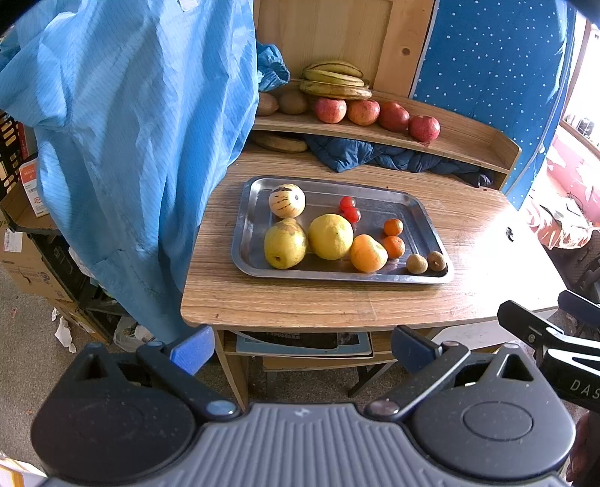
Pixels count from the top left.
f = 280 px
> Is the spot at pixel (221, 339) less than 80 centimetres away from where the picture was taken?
Yes
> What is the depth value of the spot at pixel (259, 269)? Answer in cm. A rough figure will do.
31 centimetres
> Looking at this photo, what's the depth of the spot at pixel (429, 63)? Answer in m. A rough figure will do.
0.45 metres
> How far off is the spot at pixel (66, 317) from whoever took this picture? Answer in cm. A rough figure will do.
85 centimetres
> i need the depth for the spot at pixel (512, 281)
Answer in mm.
377 millimetres
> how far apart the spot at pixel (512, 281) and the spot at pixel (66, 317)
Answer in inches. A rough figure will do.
58 inches
